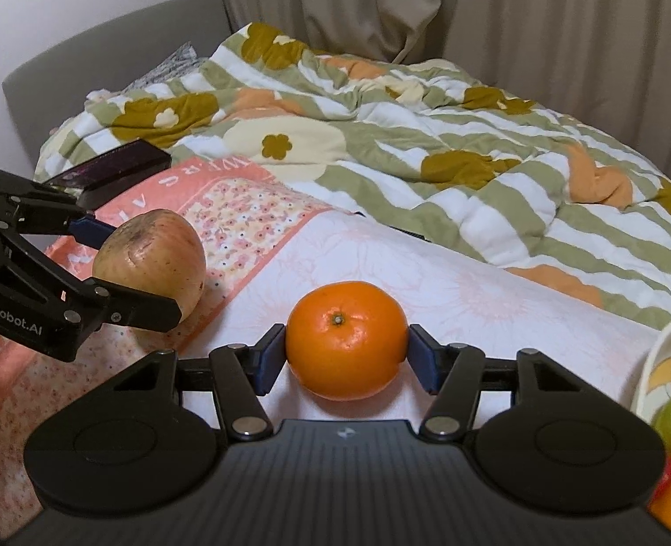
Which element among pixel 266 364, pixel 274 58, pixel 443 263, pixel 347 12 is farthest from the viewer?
pixel 347 12

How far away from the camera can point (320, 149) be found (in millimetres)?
631

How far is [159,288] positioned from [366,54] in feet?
4.203

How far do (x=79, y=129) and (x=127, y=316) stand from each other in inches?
36.23

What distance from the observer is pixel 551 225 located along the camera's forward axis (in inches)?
20.07

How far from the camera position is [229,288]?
0.217 metres

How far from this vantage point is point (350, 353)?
0.122 meters

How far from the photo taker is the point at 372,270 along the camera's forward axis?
0.725 feet

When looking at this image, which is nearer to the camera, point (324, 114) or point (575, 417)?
point (575, 417)

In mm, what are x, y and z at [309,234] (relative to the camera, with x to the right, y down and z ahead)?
(-20, -29, 245)

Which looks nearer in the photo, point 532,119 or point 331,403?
point 331,403

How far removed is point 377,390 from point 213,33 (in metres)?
1.656

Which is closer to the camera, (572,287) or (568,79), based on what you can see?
(572,287)

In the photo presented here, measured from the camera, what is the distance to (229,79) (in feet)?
2.857

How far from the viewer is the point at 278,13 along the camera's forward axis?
110.2 centimetres

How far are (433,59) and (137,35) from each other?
1.173m

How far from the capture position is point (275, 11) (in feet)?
3.596

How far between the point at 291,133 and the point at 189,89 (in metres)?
0.502

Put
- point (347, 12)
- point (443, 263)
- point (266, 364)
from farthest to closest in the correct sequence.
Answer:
point (347, 12) → point (443, 263) → point (266, 364)

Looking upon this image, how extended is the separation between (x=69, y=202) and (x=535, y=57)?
4.336ft

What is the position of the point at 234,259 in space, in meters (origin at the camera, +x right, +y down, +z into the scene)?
(-0.074, -0.010, 0.234)

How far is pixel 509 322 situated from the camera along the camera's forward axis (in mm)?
187

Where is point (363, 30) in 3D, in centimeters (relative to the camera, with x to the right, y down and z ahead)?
(10.2, -91.2, 99.4)
